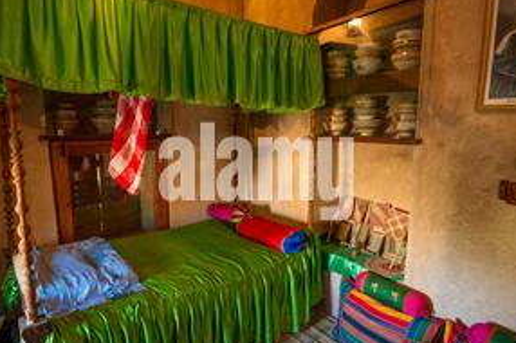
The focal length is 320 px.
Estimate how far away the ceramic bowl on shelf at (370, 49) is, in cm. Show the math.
Edges: (355, 49), (382, 49)
True span ≈ 18.3 cm
Span in pixels = 382 − 355 = 27 px
Distance from the camera = focal length × true span ÷ span in pixels = 320 × 18.3 ÷ 27 = 216.9 cm
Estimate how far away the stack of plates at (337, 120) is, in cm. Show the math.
Edges: (338, 104), (338, 136)
True span ≈ 23.6 cm
Span in pixels = 136 − 104 = 32 px
Distance from the camera = focal length × true span ÷ span in pixels = 320 × 23.6 ÷ 32 = 236.0 cm
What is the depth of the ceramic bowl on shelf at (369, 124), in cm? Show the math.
Edges: (351, 123), (383, 123)
True span ≈ 22.3 cm
Span in pixels = 383 − 351 = 32 px
Distance from the camera = focal length × true span ÷ span in pixels = 320 × 22.3 ÷ 32 = 223.0 cm
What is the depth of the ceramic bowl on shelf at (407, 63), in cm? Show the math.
Edges: (391, 61), (419, 62)
True span ≈ 17.2 cm
Span in pixels = √((419 − 391)² + (62 − 61)²) = 28 px
Distance from the camera = focal length × true span ÷ span in pixels = 320 × 17.2 ÷ 28 = 196.6 cm
